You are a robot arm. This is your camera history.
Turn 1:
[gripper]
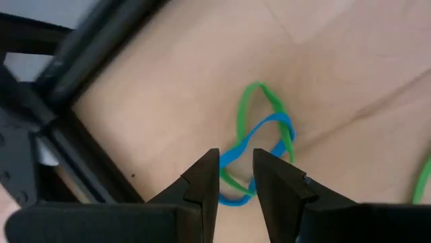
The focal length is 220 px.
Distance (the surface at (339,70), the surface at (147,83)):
11.0 centimetres
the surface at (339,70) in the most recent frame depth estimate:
11.0 centimetres
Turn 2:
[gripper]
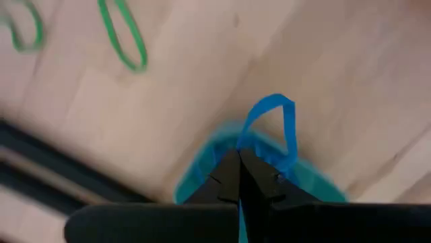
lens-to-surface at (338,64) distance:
20.8 centimetres
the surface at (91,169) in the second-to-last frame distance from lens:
14.7 centimetres
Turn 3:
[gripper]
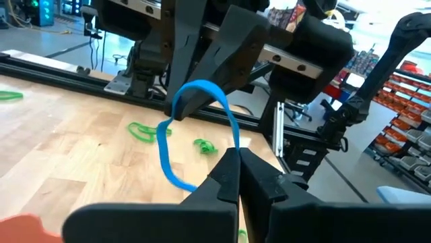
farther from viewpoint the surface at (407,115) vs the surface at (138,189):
The surface at (407,115)
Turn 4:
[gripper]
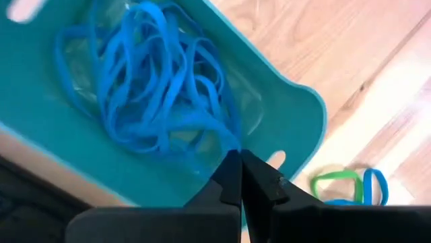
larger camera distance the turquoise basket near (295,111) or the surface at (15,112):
The turquoise basket near (295,111)
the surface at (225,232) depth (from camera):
3.6 centimetres
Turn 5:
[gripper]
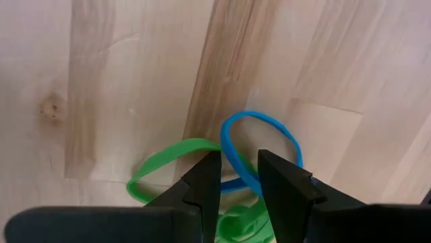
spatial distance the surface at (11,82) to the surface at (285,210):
10.5 centimetres
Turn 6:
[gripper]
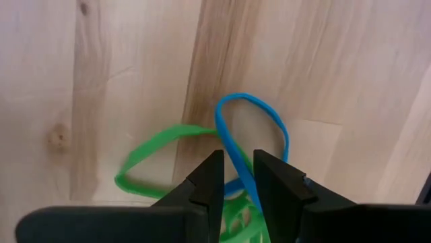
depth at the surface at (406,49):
12.1 centimetres
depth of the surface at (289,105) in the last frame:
11.5 centimetres
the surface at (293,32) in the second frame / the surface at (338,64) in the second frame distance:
5.5 centimetres
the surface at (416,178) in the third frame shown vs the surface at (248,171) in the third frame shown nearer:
The surface at (248,171) in the third frame shown
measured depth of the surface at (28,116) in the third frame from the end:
10.0 centimetres
